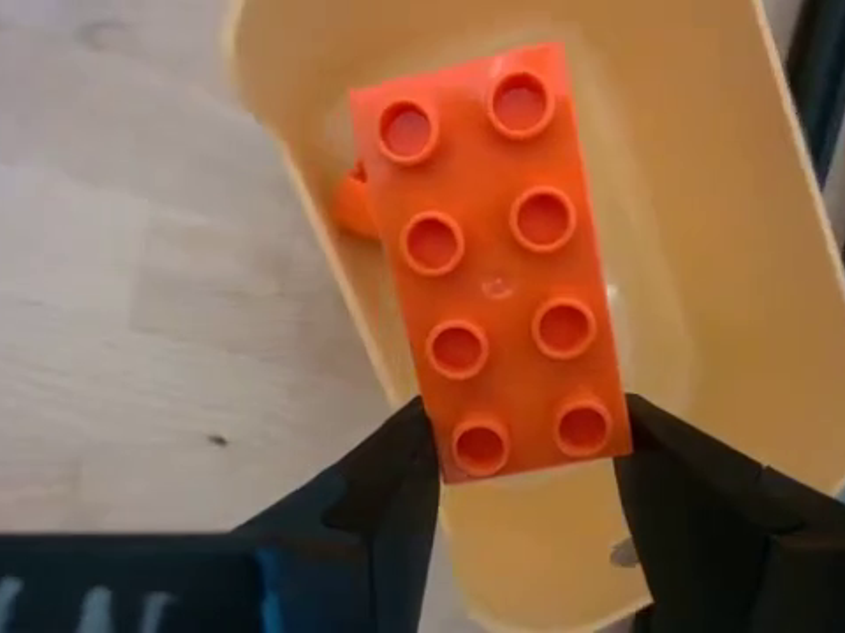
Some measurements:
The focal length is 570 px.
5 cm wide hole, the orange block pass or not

Yes

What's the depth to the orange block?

8.2 cm

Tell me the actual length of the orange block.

6.0 cm

